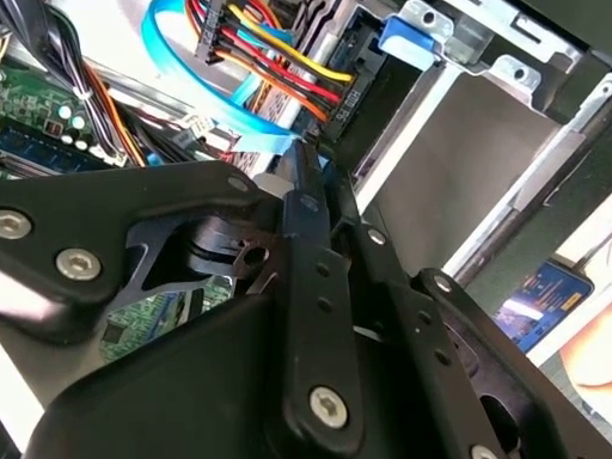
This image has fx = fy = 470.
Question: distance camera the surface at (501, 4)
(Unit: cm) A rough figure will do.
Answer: It's about 13 cm away.

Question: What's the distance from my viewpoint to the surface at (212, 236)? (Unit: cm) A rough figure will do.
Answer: It's 11 cm away.

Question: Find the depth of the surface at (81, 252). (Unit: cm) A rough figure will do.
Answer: It's roughly 7 cm from the lens.

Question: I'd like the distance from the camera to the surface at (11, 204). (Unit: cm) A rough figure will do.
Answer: It's about 7 cm away.

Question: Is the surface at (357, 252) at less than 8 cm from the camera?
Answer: No

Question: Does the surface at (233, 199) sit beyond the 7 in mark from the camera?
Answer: No

